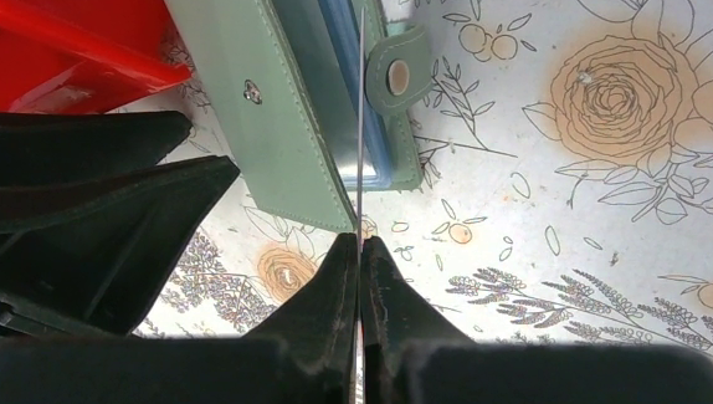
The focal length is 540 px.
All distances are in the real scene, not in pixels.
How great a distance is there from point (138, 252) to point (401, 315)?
145 millimetres

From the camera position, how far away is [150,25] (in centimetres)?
20.1

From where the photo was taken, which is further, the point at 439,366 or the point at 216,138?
the point at 216,138

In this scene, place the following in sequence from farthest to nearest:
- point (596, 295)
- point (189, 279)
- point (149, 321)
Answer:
point (149, 321) → point (189, 279) → point (596, 295)

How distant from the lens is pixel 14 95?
28.3cm

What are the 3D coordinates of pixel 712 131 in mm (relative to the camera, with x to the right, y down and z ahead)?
(104, -21, 154)

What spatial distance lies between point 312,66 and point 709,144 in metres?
0.125

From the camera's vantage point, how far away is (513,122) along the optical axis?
0.179m

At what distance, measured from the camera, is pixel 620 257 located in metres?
0.188

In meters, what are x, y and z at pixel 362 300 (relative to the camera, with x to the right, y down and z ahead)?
(0.001, 0.018, 0.102)

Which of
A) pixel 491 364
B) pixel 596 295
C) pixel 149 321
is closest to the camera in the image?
pixel 491 364

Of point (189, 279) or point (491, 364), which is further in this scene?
point (189, 279)

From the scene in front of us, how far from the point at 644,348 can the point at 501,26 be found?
0.149 m

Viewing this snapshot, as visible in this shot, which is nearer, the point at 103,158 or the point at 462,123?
the point at 462,123

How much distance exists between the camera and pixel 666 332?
0.194 m

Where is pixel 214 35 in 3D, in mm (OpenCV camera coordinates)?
(-45, -53, 170)

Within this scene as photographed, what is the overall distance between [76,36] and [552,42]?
0.482ft

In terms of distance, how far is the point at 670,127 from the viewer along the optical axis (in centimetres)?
15.9

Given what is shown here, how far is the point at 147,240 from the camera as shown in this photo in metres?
0.204

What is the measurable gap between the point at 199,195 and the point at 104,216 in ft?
0.123

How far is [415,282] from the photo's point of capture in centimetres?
23.6

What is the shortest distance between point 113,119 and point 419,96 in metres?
0.129

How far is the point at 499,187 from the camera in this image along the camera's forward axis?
194 millimetres
